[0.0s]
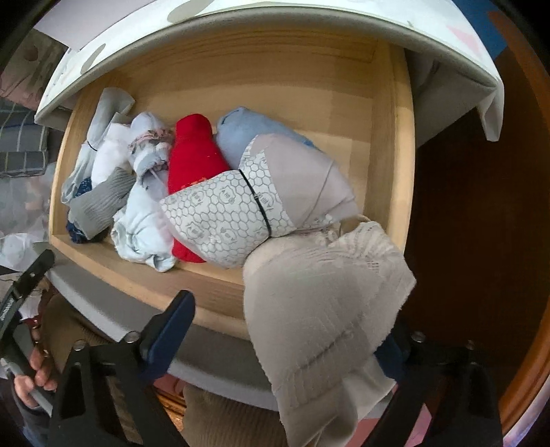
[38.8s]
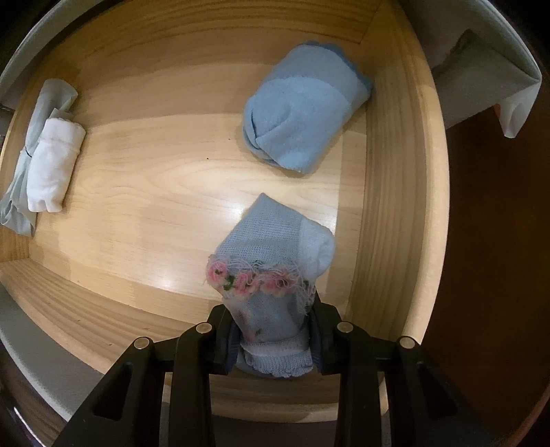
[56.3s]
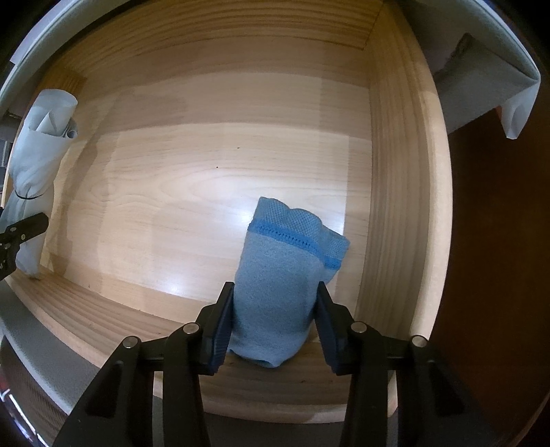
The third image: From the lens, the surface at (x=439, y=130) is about 0.070m away.
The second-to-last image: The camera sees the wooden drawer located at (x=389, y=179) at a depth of 0.111m.
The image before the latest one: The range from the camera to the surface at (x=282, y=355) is 0.088m.
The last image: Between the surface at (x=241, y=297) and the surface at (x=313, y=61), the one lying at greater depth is the surface at (x=313, y=61).
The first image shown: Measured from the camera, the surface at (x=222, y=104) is 0.220m away.
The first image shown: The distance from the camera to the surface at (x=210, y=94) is 0.222m.
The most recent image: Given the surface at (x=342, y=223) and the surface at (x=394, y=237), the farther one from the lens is the surface at (x=342, y=223).
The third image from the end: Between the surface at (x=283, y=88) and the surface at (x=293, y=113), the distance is 0.039m.
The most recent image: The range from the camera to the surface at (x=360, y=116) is 0.150m.
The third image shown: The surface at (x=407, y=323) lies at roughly 0.080m from the camera.
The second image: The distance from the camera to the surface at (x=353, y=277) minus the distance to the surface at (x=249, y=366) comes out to 0.059m.
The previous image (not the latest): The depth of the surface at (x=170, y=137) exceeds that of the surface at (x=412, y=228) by 0.057m.
